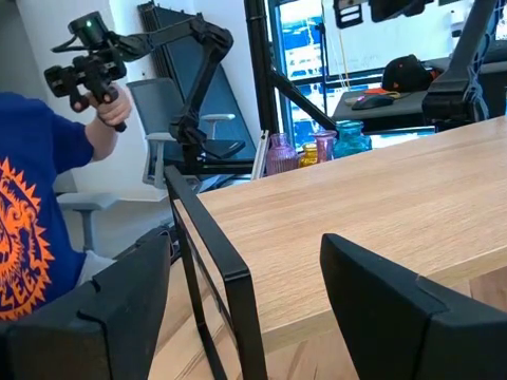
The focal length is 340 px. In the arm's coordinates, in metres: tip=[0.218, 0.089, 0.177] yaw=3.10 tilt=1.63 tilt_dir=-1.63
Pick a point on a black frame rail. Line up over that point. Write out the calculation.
Black frame rail: pixel (240, 316)
Spot straight below the gripper: (266, 375)
Offset right in the image ≈ -0.007 m
Offset up in the image ≈ 0.014 m
Image right, in the arm's axes = (cos(yaw), sin(yaw)) = (cos(3.10), sin(3.10)) = (-0.999, 0.042)
Image up, in the arm's axes = (-sin(yaw), cos(yaw)) = (-0.042, -0.999)
Move = offset right × image right + offset up × image up = -0.007 × (-0.999, 0.042) + 0.014 × (-0.042, -0.999) = (0.006, -0.014) m
Goal = tip + move = (0.218, 0.089) + (0.006, -0.014) = (0.224, 0.075) m
Length of the move = √(0.006² + (-0.014)²) = 0.015 m
Lined up before moving (within 0.02 m)? 0.015 < 0.02, so yes
